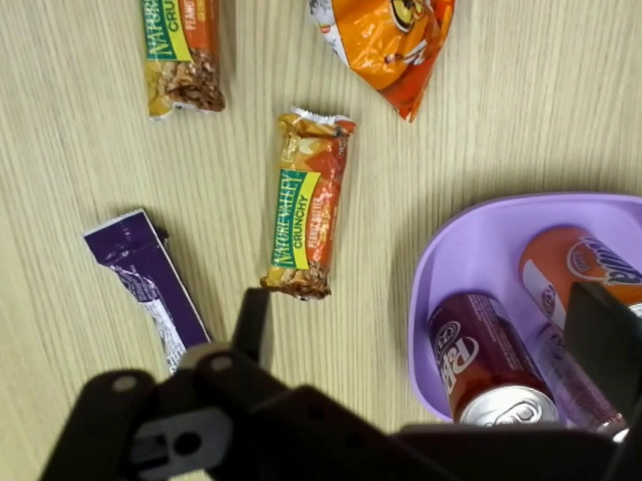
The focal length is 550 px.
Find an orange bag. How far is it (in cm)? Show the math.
Position in the image: (383, 20)
Opposite edges: (310, 10), (438, 52)
Size in the image = √((438 − 310)² + (52 − 10)²) = 135 px
Physical size ≈ 6.9 cm
Depth = focal length × physical size / size in the image = 550 × 6.9 / 135 = 28.1 cm
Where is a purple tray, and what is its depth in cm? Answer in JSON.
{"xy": [470, 259], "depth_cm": 37.7}
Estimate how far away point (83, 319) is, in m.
0.397
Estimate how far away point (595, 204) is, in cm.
35.8
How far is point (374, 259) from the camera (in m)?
0.382
